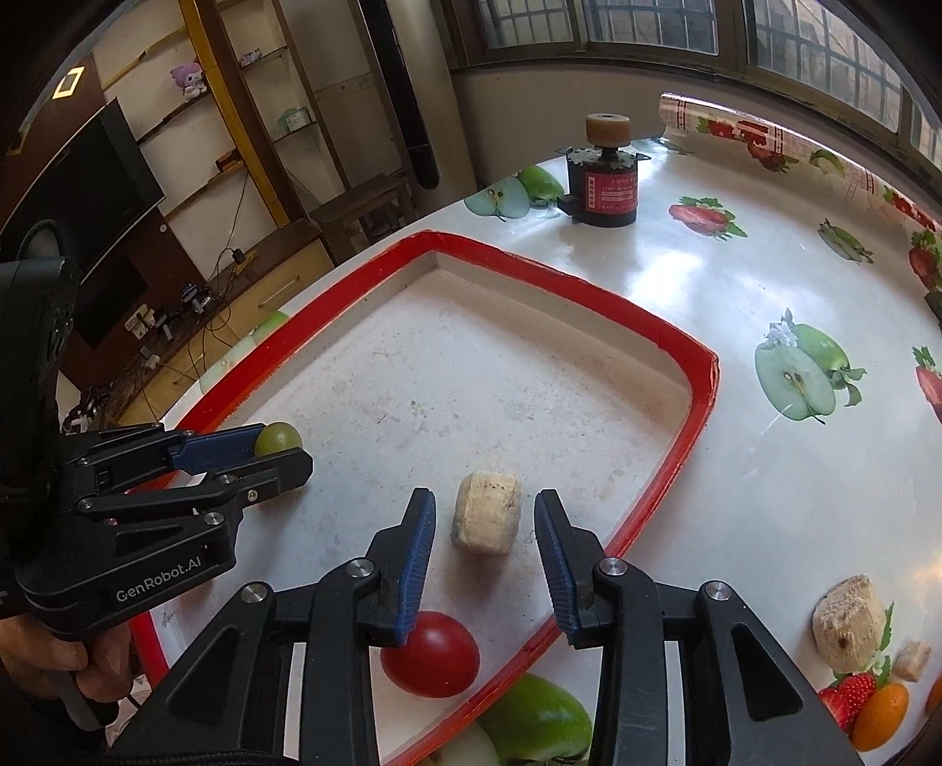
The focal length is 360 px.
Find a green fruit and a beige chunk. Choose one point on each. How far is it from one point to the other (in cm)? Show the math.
Green fruit: pixel (279, 437), depth: about 15.4 cm
Beige chunk: pixel (486, 522), depth: about 11.9 cm
Gap in the image plane: about 10.0 cm
Depth gap = 15.4 - 11.9 = 3.5 cm
Total distance = sqrt(gap in the image plane^2 + depth gap^2) = sqrt(10.0^2 + 3.5^2) = 10.6 cm
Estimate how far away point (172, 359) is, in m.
1.177
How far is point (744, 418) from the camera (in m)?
0.144
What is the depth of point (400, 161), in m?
1.673
